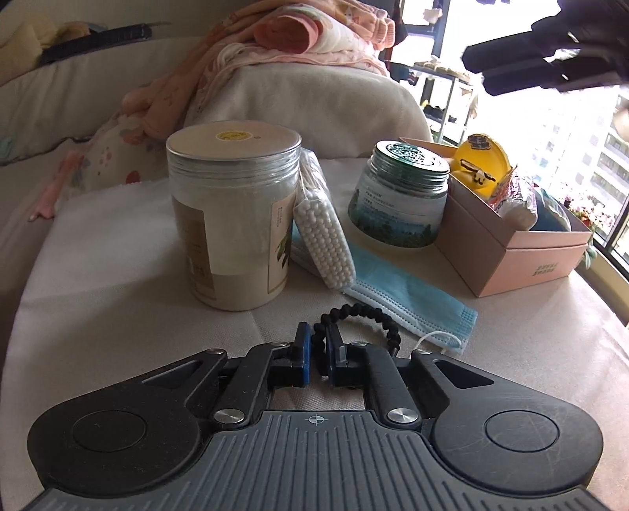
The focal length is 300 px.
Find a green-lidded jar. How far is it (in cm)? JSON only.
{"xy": [401, 193], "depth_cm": 21.1}
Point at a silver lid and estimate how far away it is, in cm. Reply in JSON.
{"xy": [411, 157], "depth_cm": 21.7}
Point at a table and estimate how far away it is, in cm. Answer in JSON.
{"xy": [118, 244], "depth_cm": 21.2}
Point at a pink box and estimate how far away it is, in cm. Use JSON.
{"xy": [511, 252], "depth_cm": 19.1}
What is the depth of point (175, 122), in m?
0.34
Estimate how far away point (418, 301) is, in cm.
20.2
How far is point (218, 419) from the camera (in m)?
0.06
